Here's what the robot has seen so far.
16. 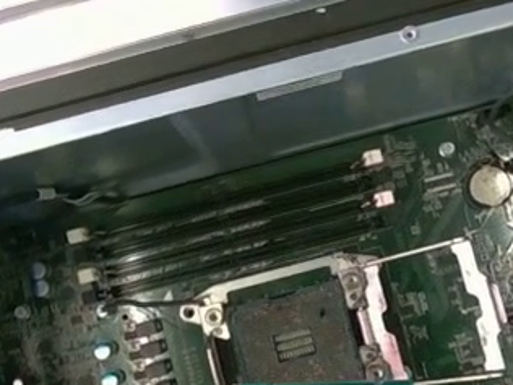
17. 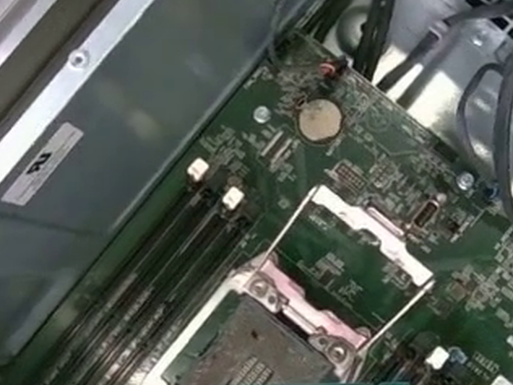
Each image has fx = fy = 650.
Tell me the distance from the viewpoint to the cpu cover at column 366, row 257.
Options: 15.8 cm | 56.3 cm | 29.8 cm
29.8 cm
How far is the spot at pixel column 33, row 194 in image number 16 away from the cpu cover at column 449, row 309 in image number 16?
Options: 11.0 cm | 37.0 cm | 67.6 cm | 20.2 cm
20.2 cm
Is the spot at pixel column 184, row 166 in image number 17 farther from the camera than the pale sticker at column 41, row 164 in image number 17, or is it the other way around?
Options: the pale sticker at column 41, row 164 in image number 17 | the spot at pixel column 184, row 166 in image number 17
the spot at pixel column 184, row 166 in image number 17
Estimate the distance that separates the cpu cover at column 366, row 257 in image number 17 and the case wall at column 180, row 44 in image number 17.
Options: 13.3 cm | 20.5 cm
13.3 cm
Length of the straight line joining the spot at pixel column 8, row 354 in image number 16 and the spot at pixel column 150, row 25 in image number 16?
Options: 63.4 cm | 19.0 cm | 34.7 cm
19.0 cm
